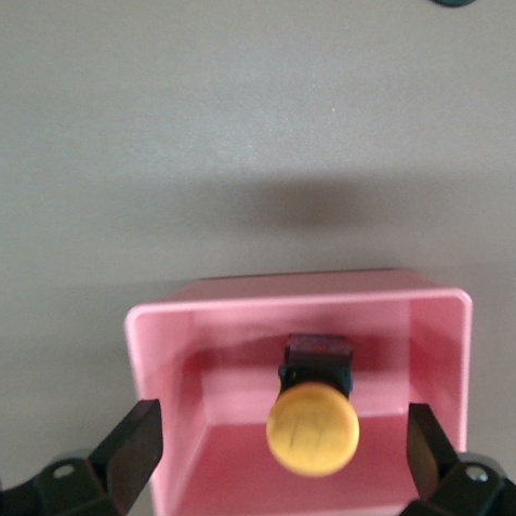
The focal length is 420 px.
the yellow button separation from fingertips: 1.4 cm.
